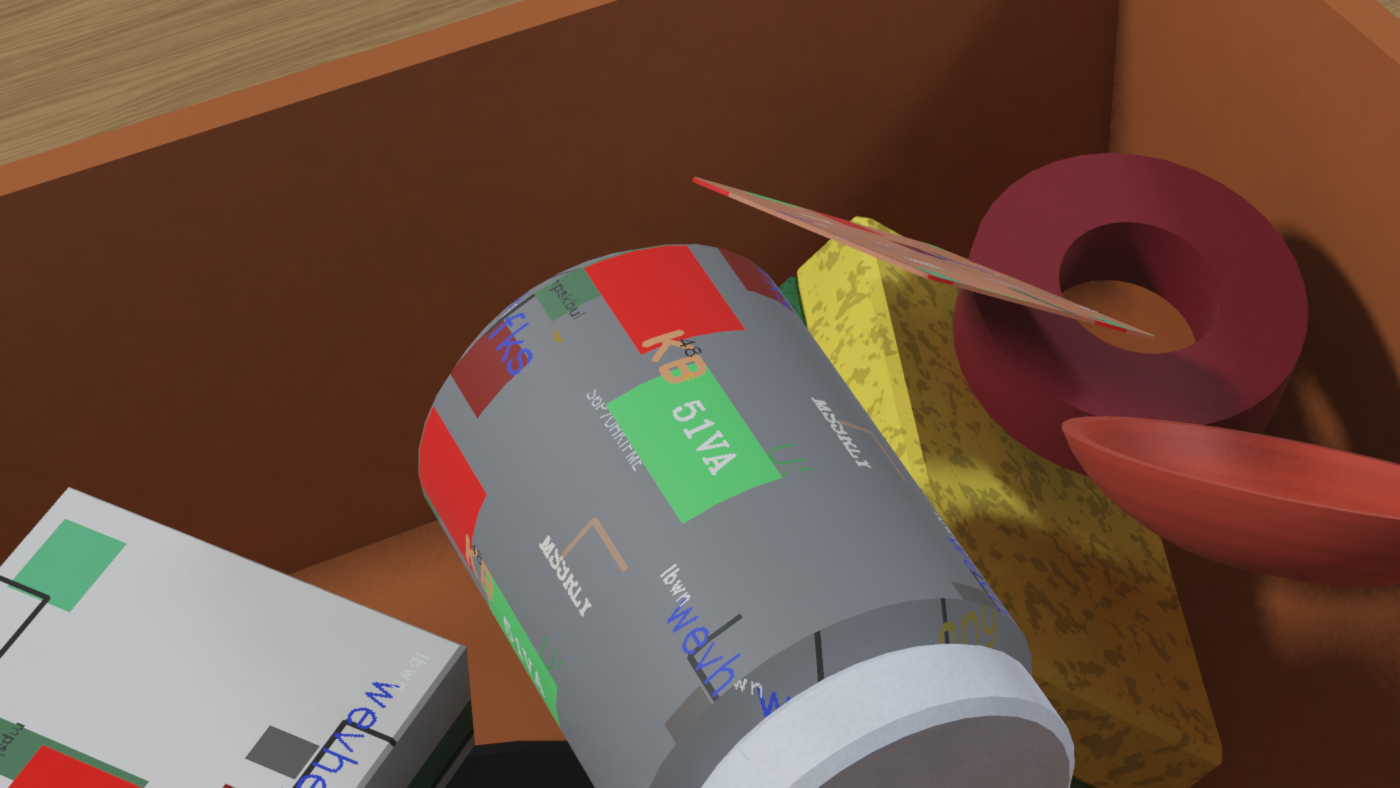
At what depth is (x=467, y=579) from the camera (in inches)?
29.78

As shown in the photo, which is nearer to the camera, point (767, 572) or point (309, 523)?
point (767, 572)

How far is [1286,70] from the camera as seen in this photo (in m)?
0.726

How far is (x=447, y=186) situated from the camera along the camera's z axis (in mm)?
717

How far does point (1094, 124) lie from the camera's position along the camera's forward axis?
79.7 centimetres

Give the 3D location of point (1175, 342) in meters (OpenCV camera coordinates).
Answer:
(0.106, -0.011, 0.806)

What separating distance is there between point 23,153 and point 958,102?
1.578 m

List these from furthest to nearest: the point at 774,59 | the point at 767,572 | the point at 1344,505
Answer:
the point at 774,59, the point at 1344,505, the point at 767,572

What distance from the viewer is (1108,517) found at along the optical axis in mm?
715

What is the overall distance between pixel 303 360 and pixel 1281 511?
214mm

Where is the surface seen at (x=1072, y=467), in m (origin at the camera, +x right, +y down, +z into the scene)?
(0.072, 0.014, 0.699)

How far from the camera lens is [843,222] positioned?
67.4cm

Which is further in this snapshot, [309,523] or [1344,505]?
[309,523]

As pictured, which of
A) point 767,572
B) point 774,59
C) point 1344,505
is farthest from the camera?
point 774,59

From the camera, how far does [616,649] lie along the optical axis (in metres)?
0.555

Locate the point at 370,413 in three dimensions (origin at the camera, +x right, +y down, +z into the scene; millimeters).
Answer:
(-68, 4, 743)

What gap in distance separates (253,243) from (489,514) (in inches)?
5.50

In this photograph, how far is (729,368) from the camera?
57.5cm

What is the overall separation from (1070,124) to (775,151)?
0.250 ft

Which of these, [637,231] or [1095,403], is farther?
[637,231]

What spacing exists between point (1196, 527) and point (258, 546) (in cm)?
21.9

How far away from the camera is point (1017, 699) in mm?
543

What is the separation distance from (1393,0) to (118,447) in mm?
1771
